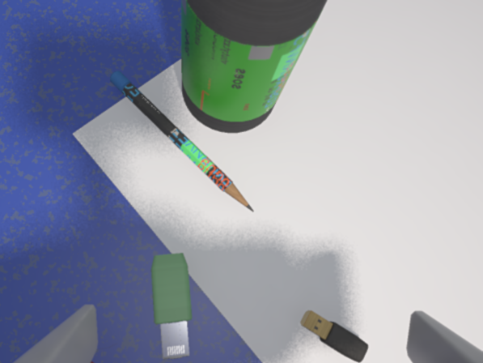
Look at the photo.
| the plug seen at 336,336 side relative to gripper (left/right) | Right |
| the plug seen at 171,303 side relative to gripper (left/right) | Left |
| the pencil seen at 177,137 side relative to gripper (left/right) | Left |
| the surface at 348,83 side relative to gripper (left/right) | Right |
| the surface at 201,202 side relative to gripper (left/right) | Left |
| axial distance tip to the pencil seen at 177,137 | 82 mm |
